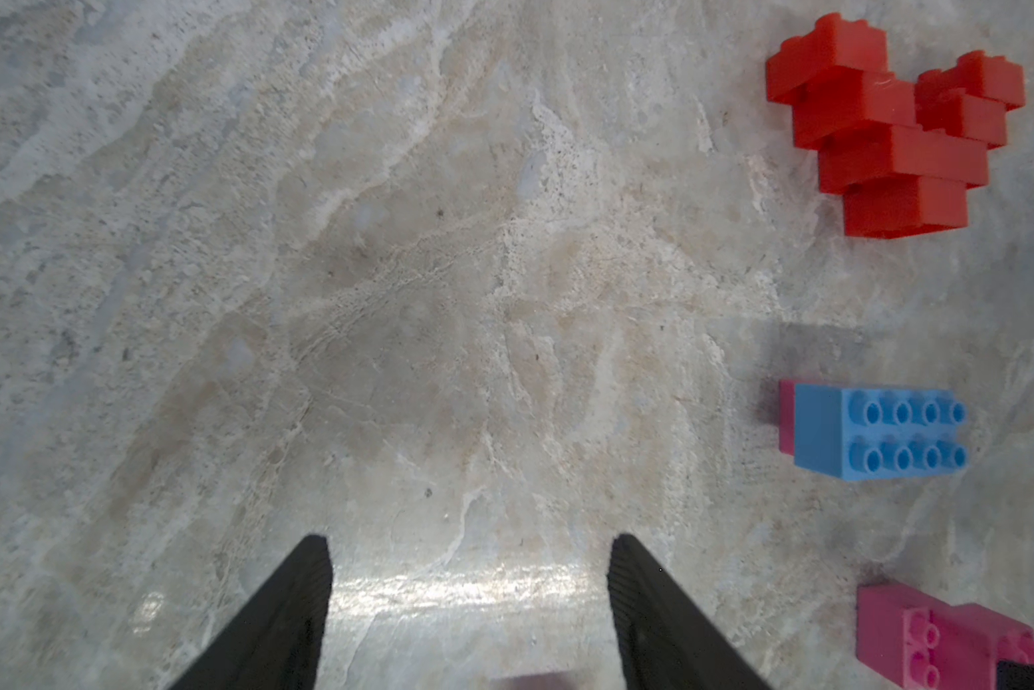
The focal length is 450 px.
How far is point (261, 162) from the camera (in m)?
0.149
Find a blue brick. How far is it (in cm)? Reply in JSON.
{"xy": [868, 433], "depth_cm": 16.9}
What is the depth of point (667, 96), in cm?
19.6
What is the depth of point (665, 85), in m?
0.196
